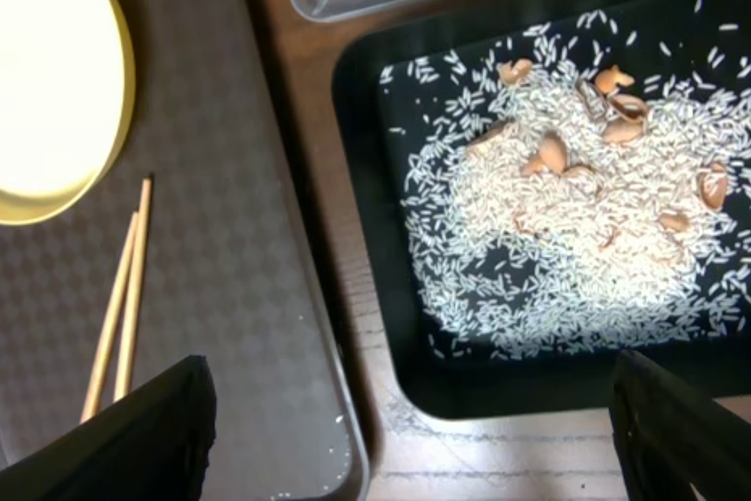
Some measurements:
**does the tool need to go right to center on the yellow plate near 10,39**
no

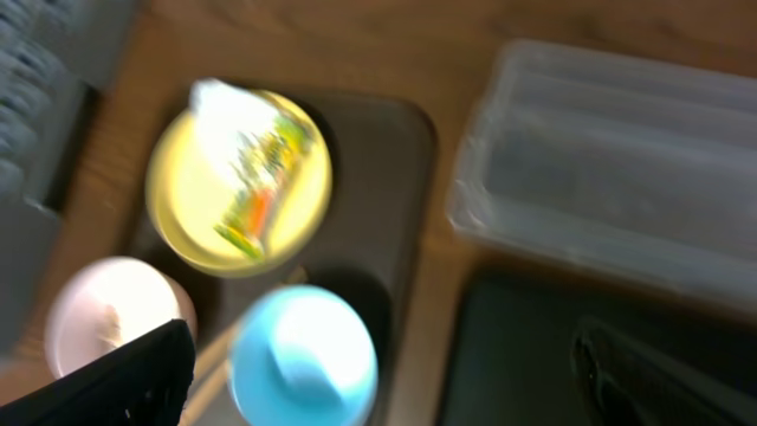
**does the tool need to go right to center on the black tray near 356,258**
no

